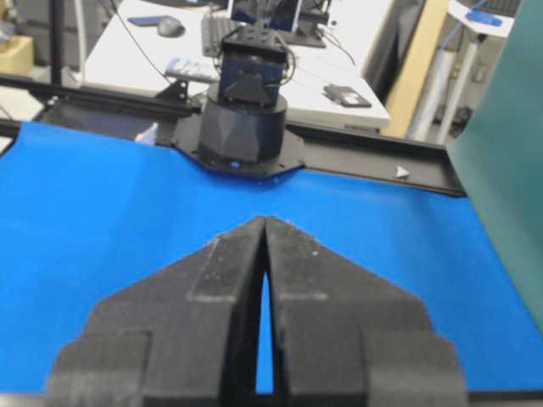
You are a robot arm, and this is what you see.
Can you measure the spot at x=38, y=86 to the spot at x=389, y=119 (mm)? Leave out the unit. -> 708
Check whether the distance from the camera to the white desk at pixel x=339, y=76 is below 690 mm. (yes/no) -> no
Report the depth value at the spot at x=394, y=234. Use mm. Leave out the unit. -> 726
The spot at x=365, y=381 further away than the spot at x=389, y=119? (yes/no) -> no
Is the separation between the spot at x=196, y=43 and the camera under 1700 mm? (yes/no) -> yes
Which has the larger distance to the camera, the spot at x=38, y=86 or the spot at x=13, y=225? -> spot at x=38, y=86
